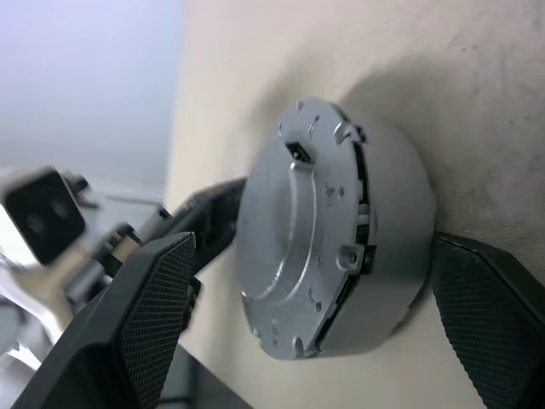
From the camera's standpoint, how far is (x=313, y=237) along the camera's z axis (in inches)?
3.68

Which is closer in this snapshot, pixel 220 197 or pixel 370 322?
pixel 370 322

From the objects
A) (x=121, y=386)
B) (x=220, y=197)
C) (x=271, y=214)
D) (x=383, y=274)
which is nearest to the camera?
(x=121, y=386)

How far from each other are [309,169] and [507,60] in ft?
0.195

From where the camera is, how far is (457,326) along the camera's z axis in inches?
3.11

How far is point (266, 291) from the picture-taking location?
10.6 centimetres

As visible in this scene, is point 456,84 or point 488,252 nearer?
point 488,252

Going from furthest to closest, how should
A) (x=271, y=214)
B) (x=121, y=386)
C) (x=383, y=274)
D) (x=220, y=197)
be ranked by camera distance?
(x=220, y=197) → (x=271, y=214) → (x=383, y=274) → (x=121, y=386)

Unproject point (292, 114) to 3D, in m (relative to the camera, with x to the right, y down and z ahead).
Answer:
(0.008, -0.030, 0.111)

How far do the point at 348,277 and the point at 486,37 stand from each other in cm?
7.8

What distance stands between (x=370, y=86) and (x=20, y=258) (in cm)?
17.3

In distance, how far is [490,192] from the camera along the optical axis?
0.089 meters

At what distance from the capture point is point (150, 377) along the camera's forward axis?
69mm

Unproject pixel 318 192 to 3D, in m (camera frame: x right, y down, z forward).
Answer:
(0.014, -0.003, 0.094)

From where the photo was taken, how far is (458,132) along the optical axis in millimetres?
98

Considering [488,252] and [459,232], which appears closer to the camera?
[488,252]

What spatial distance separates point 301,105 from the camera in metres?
0.107

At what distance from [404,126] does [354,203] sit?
0.056 m

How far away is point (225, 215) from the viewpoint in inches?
6.52

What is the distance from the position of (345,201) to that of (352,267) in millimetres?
16

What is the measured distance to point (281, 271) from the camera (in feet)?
0.319

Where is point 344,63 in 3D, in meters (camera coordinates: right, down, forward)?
(0.036, -0.066, 0.156)

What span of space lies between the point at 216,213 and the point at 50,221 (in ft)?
0.262
